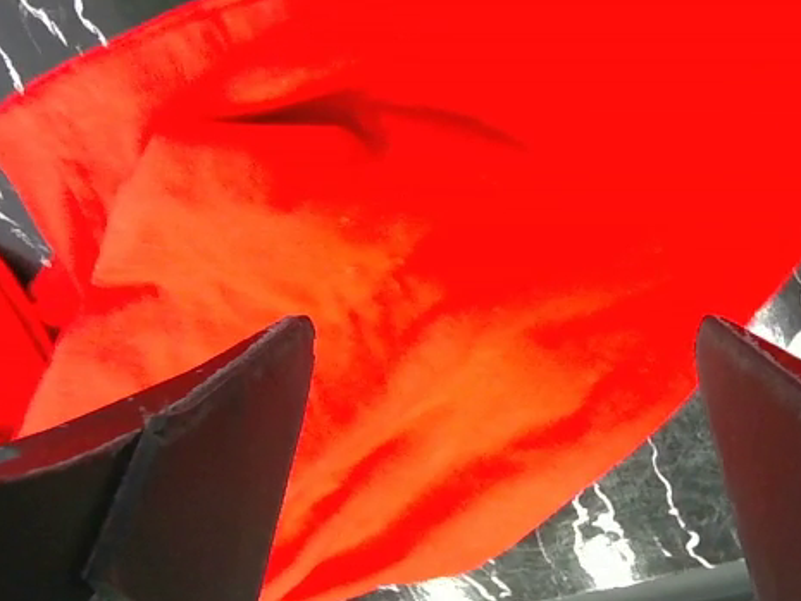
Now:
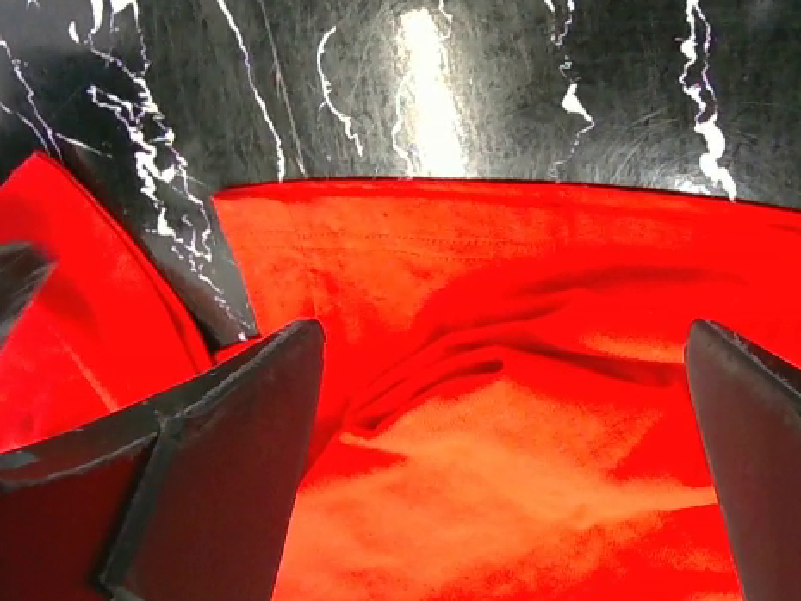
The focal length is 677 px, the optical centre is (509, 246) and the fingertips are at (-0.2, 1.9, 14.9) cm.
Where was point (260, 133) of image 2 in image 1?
out of view
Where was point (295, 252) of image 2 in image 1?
[45, 149]
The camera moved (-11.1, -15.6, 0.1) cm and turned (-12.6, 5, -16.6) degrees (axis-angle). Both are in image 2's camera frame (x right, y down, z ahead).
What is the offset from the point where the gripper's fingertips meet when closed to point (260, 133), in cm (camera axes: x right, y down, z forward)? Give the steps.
In image 1: out of view, so can't triangulate
Depth by eye: about 22.2 cm
Right of the camera = (x - centre x) * depth / focal length = (260 - 509) * 22.2 / 677 = -8.2 cm
Down from the camera = (y - centre y) * depth / focal length = (133 - 246) * 22.2 / 677 = -3.7 cm
From the fingertips = (right, down, depth) - fingertips = (-8.2, -3.7, 22.2) - (-0.2, 1.9, 14.9) = (-8.0, -5.6, 7.3) cm
Between the fingers? no
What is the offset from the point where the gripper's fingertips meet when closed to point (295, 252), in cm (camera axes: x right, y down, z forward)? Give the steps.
In image 1: (45, 149)
Lens distortion: small
With the camera's turn undone = (45, 149) rotated by (12.6, -5, 16.6) degrees = (-13, -184)
Disparity in y = -184 - 252 = -436 px
Pixels from centre = -184 - 246 = -430 px
Depth = (focal length * move down - pixels from centre * move ahead) / disparity = (677 * (-15.6) - (-430) * 0.1) / (-436) = (-10561.2 - (-43)) / (-436) = -10518.2 / (-436) = 24.1 cm
Right of the camera = (x - centre x) * depth / focal length = (295 - 509) * 24.1 / 677 = -7.6 cm
Down from the camera = (y - centre y) * depth / focal length = (252 - 246) * 24.1 / 677 = 0.2 cm
From the fingertips = (right, down, depth) - fingertips = (-7.6, 0.2, 24.1) - (-0.2, 1.9, 14.9) = (-7.4, -1.7, 9.2) cm
Between the fingers? no
